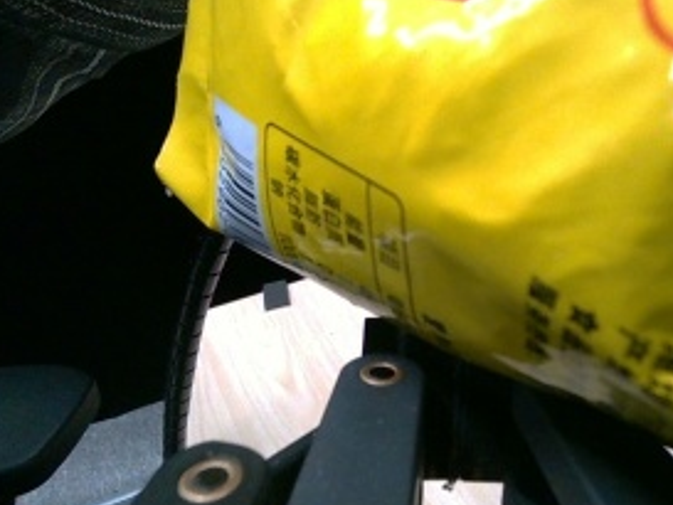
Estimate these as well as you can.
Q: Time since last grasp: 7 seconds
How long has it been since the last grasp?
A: It has been 7 seconds since the last grasp.
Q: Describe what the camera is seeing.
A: A shiny yellow package with dark printed characters and a barcode fills the upper right of the view. Black gripper parts with brass-coloured joints are below it. Behind them are a pale wood-look surface, a patch of grey and a very dark area, with some dark striped fabric in the top left corner.
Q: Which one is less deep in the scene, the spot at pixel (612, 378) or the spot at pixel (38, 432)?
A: the spot at pixel (612, 378)
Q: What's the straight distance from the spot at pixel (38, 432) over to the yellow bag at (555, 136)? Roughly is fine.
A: 0.29 meters
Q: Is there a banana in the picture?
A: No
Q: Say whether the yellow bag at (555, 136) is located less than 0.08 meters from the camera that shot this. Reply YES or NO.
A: YES
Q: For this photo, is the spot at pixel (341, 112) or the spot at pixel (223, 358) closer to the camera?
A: the spot at pixel (341, 112)
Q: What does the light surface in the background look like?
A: Pale wood grain
